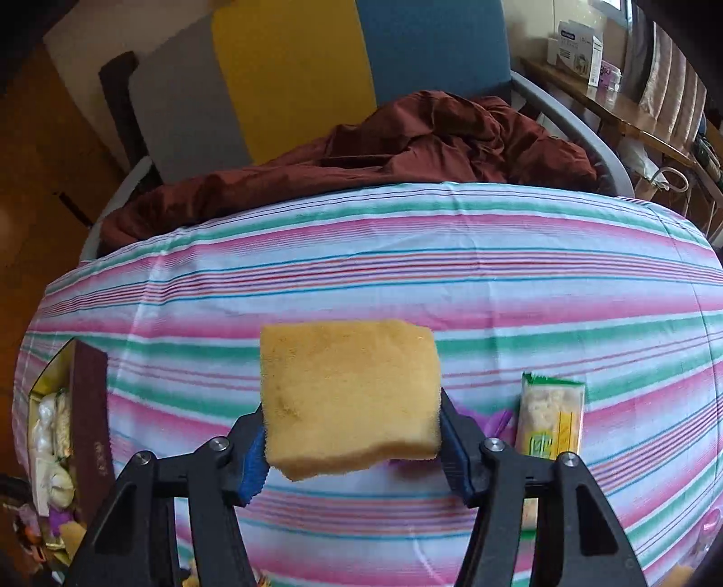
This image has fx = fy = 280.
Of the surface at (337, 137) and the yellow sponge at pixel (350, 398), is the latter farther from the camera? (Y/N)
N
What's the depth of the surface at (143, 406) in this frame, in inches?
~7.7 inches
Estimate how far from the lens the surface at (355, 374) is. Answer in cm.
~9.6 centimetres
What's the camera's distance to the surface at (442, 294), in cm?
~19.6 centimetres
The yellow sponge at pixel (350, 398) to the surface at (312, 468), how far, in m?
~0.028 metres
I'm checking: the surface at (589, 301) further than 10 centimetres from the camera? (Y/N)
Y
